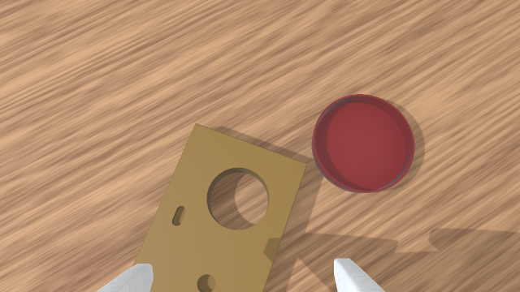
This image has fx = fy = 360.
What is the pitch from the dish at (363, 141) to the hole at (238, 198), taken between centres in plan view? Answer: 8.1 cm
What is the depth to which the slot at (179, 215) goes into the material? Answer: 0.4 cm
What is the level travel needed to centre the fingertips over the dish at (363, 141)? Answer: 9.6 cm
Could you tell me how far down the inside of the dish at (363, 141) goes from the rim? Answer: 0.9 cm
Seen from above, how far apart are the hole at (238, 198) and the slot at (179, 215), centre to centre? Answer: 3.3 cm
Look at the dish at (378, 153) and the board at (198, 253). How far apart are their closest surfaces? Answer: 0.7 cm
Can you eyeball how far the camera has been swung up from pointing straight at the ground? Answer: 14°
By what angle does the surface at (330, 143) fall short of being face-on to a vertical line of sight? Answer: 0°
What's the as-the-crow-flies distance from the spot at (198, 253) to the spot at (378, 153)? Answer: 12.1 cm
